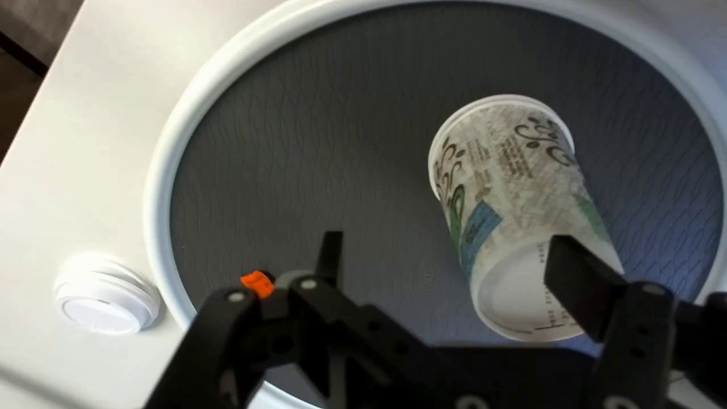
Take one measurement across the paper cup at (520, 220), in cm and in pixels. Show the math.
True size ≈ 6.4 cm
Endpoints: (455, 245), (589, 195)
Size in pixels = √((589 - 455)² + (245 - 195)²) = 143 px
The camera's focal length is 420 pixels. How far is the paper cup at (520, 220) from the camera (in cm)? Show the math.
Distance = focal length × true size / size in pixels = 420 × 6.4 / 143 = 18.8 cm
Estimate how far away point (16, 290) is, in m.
0.420
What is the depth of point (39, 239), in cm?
37.8
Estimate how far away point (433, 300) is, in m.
0.355
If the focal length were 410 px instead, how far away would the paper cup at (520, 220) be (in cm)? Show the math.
Distance = focal length × true size / size in pixels = 410 × 6.4 / 143 = 18.3 cm
